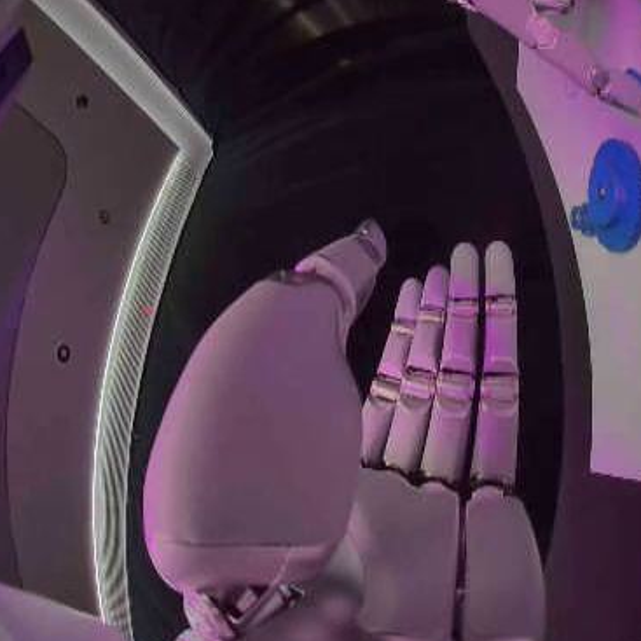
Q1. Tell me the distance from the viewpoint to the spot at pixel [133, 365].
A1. 105.2 cm.

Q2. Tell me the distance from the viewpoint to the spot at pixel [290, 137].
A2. 102.8 cm.

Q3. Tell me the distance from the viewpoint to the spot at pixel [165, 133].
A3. 123.8 cm.

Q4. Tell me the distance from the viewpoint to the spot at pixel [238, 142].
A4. 132.7 cm.

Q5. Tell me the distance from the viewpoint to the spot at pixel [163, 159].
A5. 126.4 cm.

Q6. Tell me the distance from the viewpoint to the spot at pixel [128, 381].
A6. 102.1 cm.

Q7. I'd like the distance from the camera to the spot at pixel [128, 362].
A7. Approximately 103.7 cm.

